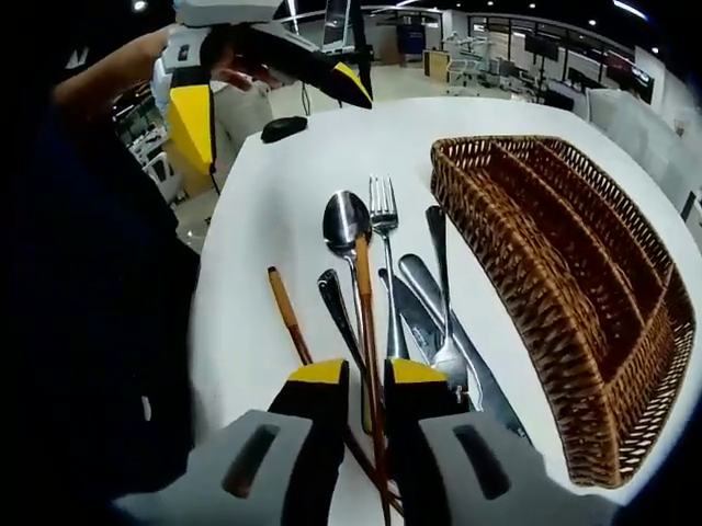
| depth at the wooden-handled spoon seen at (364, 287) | 0.16 m |
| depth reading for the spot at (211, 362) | 0.15 m |
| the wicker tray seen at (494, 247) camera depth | 0.15 m |
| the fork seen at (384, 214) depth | 0.22 m |
